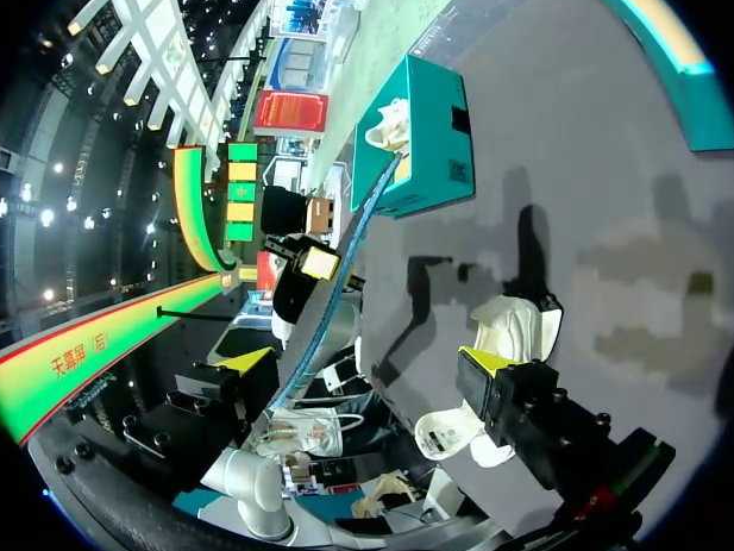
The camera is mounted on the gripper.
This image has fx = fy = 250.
Does the camera see pixel x=245, y=340 from a shorter distance than pixel x=444, y=245? Reply YES or NO.
NO
what depth is pixel x=493, y=425 at
I need it in inches.
roughly 2.8 inches
Could you estimate how far pixel x=556, y=142 is from the camera? I need it in inches.
roughly 9.5 inches
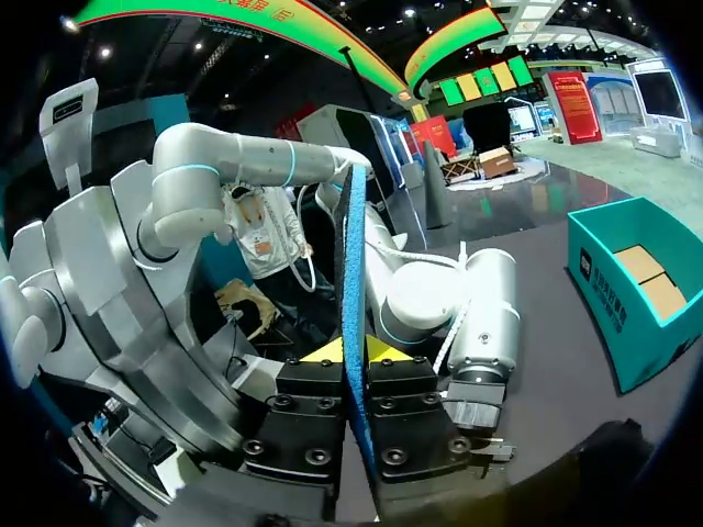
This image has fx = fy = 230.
Does the camera see pixel x=512, y=208 from a shorter distance than pixel x=200, y=286? Reply YES or NO.
NO
what depth is pixel x=376, y=120 at
I need it in inches.
roughly 224.3 inches
Could you estimate how far pixel x=198, y=257 is from the camera? I need it in inches.
roughly 20.7 inches
